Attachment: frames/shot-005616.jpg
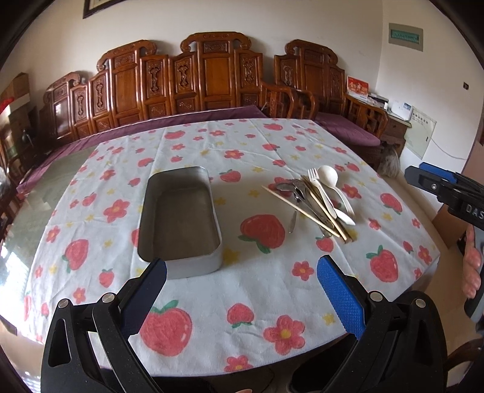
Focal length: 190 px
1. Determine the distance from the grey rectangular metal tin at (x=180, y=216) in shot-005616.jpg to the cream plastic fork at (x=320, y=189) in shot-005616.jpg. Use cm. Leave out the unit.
30.6
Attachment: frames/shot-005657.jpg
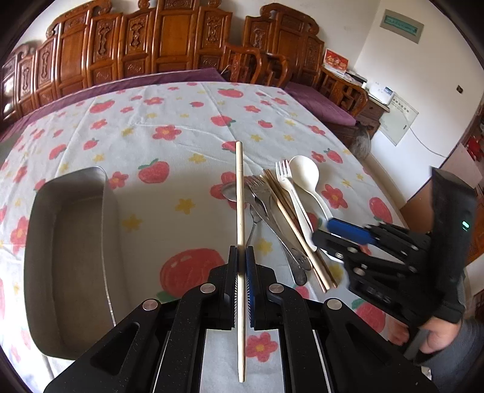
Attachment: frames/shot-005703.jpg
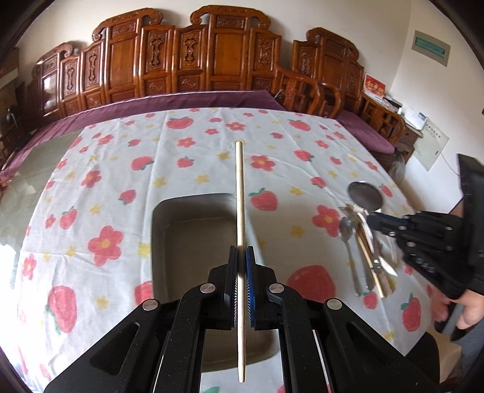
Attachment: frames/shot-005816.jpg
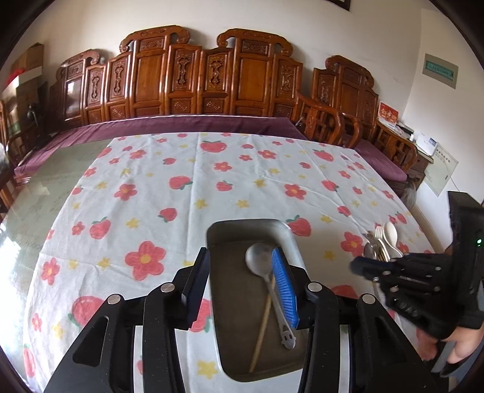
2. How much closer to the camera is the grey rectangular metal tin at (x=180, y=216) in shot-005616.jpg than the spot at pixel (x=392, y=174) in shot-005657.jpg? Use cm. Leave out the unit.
94.5
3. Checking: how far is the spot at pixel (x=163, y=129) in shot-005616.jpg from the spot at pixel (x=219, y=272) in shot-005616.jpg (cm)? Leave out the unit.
64.5
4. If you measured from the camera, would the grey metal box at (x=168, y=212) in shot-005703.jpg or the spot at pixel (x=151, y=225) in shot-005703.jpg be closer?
spot at pixel (x=151, y=225) in shot-005703.jpg
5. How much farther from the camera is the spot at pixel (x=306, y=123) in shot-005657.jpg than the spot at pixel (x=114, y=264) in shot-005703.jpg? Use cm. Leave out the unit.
25.3
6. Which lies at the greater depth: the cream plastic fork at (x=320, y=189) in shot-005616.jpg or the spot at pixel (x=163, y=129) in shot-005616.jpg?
spot at pixel (x=163, y=129) in shot-005616.jpg
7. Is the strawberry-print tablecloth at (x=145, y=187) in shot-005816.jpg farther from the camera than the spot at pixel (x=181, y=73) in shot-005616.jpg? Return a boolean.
false
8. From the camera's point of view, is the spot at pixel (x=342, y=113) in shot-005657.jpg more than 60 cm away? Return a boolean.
true
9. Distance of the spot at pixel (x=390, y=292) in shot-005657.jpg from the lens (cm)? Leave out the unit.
8.6
